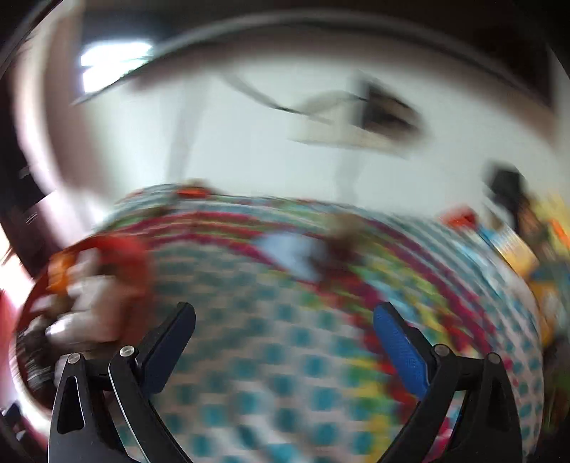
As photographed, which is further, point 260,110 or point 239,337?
point 260,110

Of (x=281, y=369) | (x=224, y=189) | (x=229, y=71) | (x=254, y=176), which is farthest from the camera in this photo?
(x=224, y=189)

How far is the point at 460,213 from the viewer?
33.1 centimetres

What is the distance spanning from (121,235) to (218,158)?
244mm

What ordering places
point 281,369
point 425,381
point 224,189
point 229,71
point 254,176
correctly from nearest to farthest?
point 425,381
point 281,369
point 229,71
point 254,176
point 224,189

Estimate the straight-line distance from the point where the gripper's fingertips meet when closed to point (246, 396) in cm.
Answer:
11.3

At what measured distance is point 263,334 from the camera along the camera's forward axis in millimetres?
213

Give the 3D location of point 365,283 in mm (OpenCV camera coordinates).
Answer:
(102, 53, 260)

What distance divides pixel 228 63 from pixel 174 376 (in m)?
0.463

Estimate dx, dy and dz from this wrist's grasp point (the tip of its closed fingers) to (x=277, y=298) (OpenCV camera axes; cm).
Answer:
(-0.9, 2.9, 11.9)

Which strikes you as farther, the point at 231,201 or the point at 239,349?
the point at 231,201

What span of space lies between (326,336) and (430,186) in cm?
33.3

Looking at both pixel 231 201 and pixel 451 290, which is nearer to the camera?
pixel 451 290

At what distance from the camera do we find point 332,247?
31.0 centimetres

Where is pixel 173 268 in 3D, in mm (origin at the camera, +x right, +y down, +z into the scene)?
(-157, 37, 282)

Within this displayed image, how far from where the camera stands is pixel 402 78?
0.236 meters

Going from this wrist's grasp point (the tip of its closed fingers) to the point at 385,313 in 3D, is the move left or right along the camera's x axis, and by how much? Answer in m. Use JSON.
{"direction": "right", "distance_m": 0.050}

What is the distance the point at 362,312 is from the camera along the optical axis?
0.228m

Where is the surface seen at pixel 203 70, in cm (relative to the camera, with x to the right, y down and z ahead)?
(-15.0, -31.8, 29.5)

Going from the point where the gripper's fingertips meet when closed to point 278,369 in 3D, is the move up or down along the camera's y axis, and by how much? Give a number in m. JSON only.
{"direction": "down", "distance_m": 0.084}

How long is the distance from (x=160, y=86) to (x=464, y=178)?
64.3cm

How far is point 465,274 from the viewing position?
25.1 cm

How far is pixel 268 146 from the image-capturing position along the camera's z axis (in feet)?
1.234

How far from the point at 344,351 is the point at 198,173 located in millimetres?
445

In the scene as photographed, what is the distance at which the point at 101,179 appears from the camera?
539 mm

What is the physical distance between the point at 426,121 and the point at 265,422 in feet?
1.494

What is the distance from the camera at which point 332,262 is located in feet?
0.953
